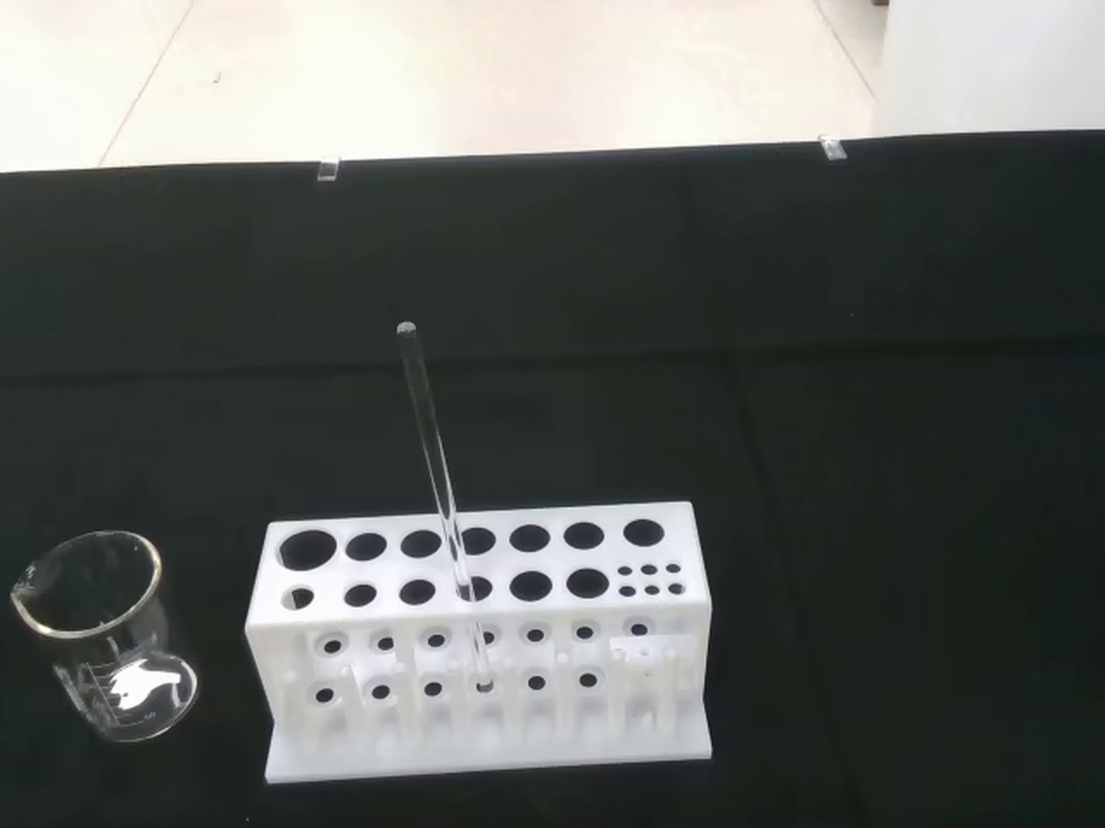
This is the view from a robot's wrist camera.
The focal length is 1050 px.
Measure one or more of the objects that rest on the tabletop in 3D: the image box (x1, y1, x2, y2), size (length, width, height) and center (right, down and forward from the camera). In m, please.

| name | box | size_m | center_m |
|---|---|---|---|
| white test tube rack | [245, 502, 711, 783] | [0.225, 0.102, 0.090] | [-0.035, 0.118, 0.557] |
| clear glass beaker | [10, 531, 197, 742] | [0.070, 0.065, 0.097] | [-0.227, 0.118, 0.555] |

